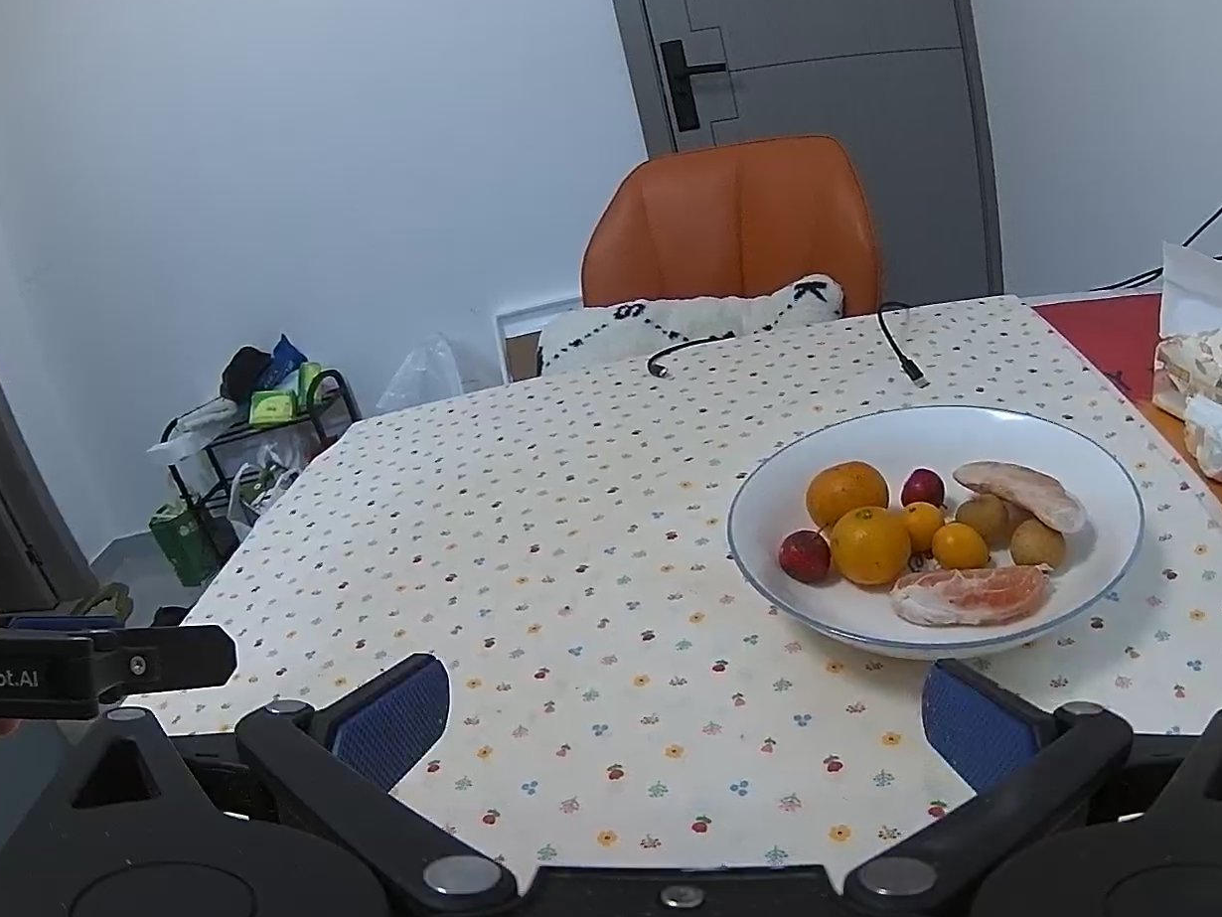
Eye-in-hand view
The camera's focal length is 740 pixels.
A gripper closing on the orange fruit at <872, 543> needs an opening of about 1.5 inches.
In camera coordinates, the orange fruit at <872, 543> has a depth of 13.4 inches.
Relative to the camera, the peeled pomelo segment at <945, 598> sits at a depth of 12.1 inches.
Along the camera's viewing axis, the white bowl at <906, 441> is 16.7 inches out.
